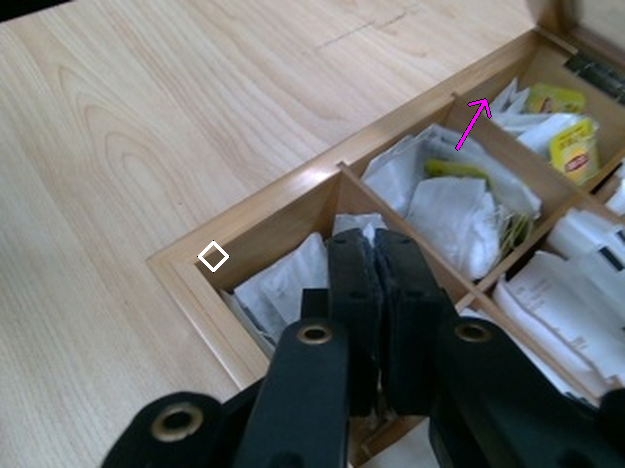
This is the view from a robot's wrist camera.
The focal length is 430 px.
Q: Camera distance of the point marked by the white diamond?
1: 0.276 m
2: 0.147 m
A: 2
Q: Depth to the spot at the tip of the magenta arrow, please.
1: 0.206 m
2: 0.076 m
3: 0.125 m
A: 1
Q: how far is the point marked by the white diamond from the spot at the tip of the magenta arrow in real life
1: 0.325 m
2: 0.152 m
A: 2
